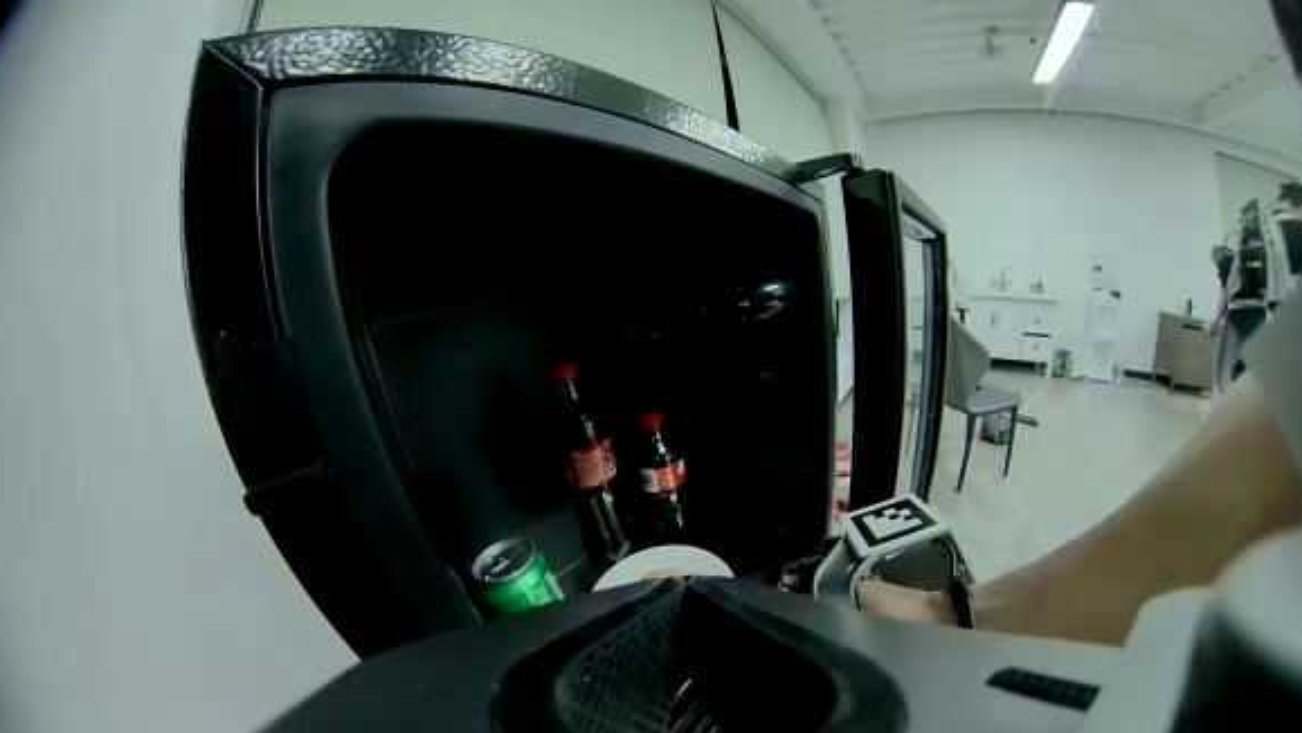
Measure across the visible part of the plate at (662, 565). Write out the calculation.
True span: about 13.3 cm
Opposite edges: (608, 570), (720, 558)
Span in the image = sqrt((720 - 608)^2 + (570 - 558)^2) = 113 px
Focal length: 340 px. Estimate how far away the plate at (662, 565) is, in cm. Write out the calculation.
Distance = focal length * true span / span in the image = 340 * 13.3 / 113 = 40.0 cm
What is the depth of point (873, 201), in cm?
23.6
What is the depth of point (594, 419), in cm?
35.6
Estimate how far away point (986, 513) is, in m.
1.20
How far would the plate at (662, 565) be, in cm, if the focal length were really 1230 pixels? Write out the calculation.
Distance = focal length * true span / span in the image = 1230 * 13.3 / 113 = 144.8 cm
